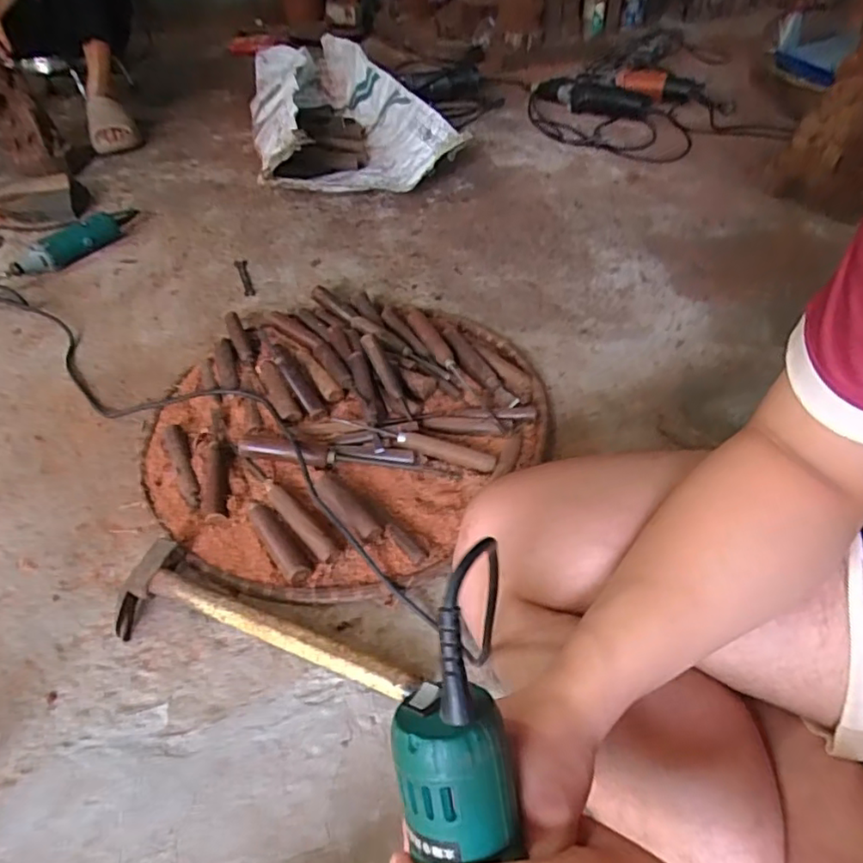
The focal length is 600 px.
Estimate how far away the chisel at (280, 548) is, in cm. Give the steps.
Opposite edges: (252, 502), (304, 582)
Physical size across the line of sight: about 10.1 cm
Size in the image = sqrt((304 - 252)^2 + (582 - 502)^2) = 95 px
Distance from the camera = focal length * physical size / size in the image = 600 * 10.1 / 95 = 63.8 cm
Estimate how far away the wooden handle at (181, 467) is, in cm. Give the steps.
Opposite edges: (171, 424), (192, 509)
Physical size across the line of sight: about 10.3 cm
Size in the image = sqrt((192 - 171)^2 + (509 - 424)^2) = 88 px
Distance from the camera = focal length * physical size / size in the image = 600 * 10.3 / 88 = 70.2 cm
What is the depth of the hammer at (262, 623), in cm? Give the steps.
Opposite edges: (115, 616), (416, 682)
Physical size across the line of sight: about 28.6 cm
Size in the image = sqrt((416 - 115)^2 + (682 - 616)^2) = 308 px
Distance from the camera = focal length * physical size / size in the image = 600 * 28.6 / 308 = 55.7 cm
